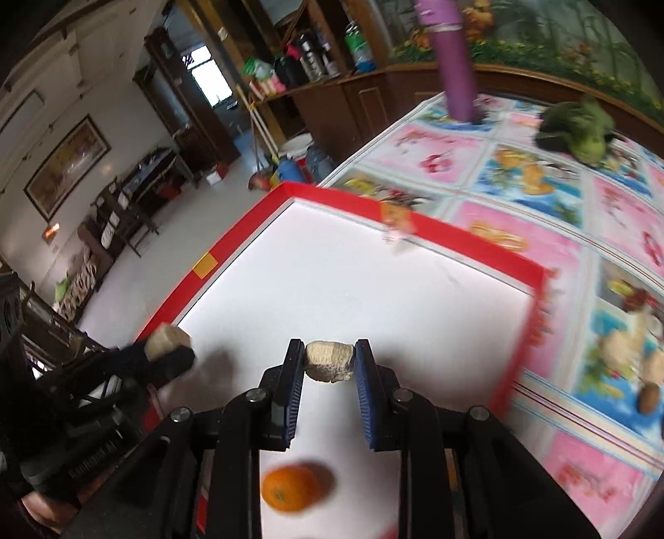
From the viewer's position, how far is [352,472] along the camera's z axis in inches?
4.20

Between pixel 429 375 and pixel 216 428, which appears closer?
pixel 216 428

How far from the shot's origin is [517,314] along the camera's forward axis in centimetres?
12.5

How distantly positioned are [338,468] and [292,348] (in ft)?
0.24

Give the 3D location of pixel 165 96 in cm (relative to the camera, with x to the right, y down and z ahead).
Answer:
(-259.4, -292.6, 262.8)

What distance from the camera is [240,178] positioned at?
2.48 meters

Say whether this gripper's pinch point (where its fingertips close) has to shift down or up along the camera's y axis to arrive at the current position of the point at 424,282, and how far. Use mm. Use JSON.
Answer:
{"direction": "up", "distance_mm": 35}

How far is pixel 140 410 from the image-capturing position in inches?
3.35

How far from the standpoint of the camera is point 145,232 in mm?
2762

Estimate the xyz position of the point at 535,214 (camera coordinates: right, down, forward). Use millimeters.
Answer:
(178, -57, 161)

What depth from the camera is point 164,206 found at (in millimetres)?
3199

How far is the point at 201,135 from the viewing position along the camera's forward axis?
2.71 m

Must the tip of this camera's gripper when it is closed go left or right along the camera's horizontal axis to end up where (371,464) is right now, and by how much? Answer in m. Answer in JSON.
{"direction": "right", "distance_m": 0.021}

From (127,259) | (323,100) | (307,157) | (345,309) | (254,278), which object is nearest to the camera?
(345,309)

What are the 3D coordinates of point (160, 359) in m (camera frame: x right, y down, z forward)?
(-0.086, 0.041, 0.106)

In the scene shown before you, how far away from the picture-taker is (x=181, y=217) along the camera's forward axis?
2522 millimetres

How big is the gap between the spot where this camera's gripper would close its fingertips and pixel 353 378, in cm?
2.6

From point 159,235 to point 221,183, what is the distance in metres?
0.98

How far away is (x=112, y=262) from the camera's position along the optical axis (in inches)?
113.22

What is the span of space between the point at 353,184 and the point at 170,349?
0.750ft

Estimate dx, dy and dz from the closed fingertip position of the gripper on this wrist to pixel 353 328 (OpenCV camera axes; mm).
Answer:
(14, -6, 30)

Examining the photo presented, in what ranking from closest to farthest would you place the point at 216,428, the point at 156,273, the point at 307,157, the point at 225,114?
the point at 216,428 < the point at 307,157 < the point at 156,273 < the point at 225,114

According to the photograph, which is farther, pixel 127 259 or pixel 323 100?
pixel 127 259

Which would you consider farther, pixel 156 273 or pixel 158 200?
pixel 158 200

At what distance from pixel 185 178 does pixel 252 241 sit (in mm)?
3981

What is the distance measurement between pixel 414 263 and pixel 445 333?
0.06 meters

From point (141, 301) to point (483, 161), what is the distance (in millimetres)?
2420
